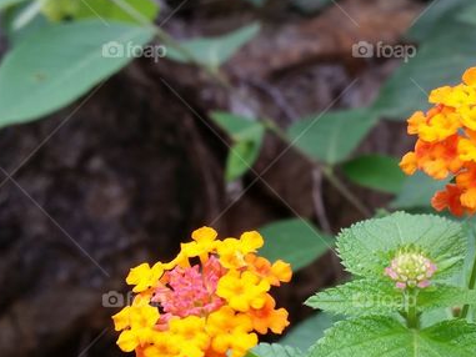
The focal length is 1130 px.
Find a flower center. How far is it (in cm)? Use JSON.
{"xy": [190, 290], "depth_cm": 20.3}
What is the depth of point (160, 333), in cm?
19.5
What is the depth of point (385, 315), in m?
0.213
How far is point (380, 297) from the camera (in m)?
0.210
